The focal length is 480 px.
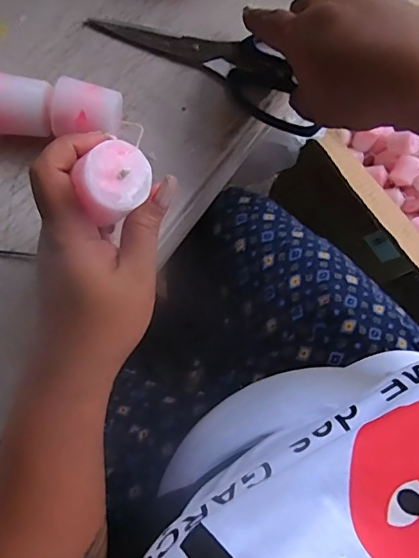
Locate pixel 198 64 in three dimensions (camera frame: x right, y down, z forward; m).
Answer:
(-0.008, -0.153, 0.352)

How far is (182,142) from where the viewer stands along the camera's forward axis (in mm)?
341

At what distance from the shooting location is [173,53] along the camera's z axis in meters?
0.354

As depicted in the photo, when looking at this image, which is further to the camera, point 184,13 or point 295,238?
point 295,238

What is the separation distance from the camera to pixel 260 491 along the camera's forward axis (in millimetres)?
204

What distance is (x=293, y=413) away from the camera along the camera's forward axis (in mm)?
338

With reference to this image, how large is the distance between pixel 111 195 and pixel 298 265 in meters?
0.273

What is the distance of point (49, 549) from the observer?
23.7cm

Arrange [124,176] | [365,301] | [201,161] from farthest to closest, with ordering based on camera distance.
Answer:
[365,301], [201,161], [124,176]

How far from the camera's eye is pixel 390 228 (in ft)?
1.778

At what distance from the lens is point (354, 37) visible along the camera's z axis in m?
0.259

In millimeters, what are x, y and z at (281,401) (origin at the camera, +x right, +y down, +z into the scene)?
(55, 95, 362)

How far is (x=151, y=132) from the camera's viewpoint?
34.1 cm

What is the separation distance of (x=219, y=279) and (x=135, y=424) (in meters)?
0.167

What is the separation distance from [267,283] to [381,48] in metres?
0.249

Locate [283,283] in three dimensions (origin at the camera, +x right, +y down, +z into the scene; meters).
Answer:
(0.071, 0.005, 0.460)

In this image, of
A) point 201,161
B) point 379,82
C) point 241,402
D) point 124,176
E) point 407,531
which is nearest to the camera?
point 407,531

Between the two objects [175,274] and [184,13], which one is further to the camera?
[175,274]

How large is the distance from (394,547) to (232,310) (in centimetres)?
31.1

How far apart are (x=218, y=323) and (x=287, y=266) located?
0.288 ft

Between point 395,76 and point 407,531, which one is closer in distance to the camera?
point 407,531

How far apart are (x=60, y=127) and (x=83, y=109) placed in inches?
0.76

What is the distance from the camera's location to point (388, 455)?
0.196 metres
